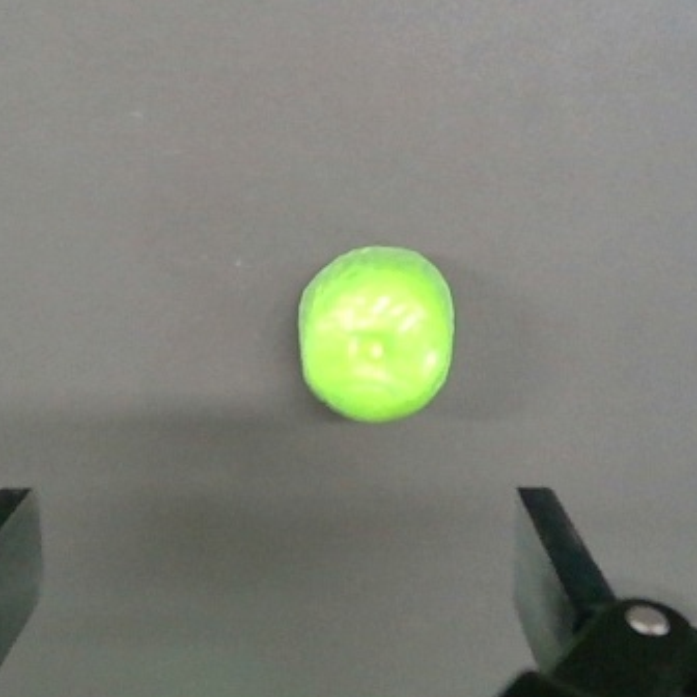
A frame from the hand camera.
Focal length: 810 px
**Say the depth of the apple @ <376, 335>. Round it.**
0.32 m

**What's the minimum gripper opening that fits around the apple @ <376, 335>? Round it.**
0.06 m

